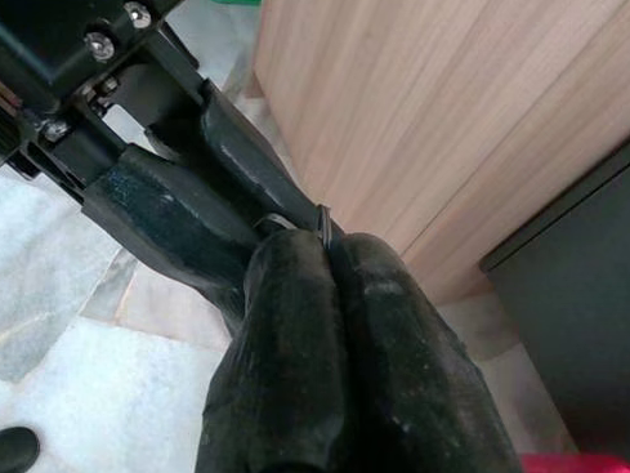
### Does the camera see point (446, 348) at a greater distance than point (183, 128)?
no

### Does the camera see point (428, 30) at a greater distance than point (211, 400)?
yes

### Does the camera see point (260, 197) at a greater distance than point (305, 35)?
no

